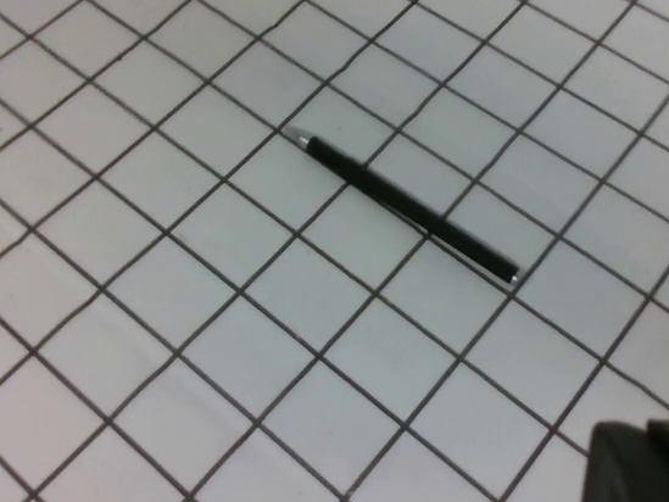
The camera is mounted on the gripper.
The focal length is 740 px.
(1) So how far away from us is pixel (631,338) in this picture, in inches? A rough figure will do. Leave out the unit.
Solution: 15
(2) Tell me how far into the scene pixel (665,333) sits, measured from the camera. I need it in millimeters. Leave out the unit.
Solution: 373
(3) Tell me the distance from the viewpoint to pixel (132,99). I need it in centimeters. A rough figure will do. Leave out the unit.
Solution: 42
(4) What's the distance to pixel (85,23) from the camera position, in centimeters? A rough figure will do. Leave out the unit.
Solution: 45
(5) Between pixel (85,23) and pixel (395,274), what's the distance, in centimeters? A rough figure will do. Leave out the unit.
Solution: 24
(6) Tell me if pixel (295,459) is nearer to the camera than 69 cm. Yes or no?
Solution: Yes
